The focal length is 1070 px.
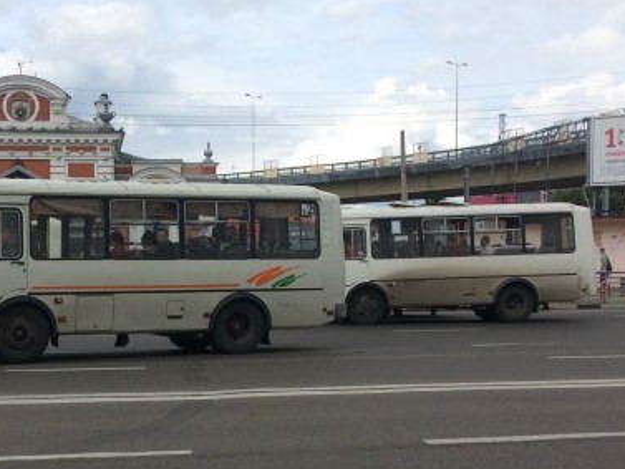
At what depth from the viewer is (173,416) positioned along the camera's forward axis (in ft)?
34.4

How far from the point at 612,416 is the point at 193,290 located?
7954 millimetres

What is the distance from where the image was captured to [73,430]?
971 cm

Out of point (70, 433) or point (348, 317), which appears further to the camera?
point (348, 317)

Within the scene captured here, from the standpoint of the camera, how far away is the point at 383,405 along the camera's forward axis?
11.4 m

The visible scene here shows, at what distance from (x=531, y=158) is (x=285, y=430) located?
60.3 meters

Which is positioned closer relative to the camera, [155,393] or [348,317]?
[155,393]

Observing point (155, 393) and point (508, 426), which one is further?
point (155, 393)

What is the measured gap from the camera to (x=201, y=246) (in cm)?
1728

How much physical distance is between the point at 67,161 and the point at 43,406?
4958cm

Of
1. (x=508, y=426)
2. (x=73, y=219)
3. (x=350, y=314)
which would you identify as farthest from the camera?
(x=350, y=314)

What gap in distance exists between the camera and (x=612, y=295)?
133 feet

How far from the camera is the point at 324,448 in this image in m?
9.00

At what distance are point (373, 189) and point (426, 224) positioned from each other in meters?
55.1

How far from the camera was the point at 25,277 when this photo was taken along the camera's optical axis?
51.7ft

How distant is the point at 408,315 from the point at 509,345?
1124cm

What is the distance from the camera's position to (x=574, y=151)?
6433 centimetres

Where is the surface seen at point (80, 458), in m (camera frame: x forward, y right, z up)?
(8.41, -1.86, -1.80)

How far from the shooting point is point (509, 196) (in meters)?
78.4

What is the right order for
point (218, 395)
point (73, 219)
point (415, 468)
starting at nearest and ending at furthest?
1. point (415, 468)
2. point (218, 395)
3. point (73, 219)

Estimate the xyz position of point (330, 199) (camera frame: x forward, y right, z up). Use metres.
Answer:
(18.42, 0.30, 0.59)

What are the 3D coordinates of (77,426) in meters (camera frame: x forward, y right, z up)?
(9.89, -2.21, -1.81)

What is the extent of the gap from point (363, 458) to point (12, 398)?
15.9 ft
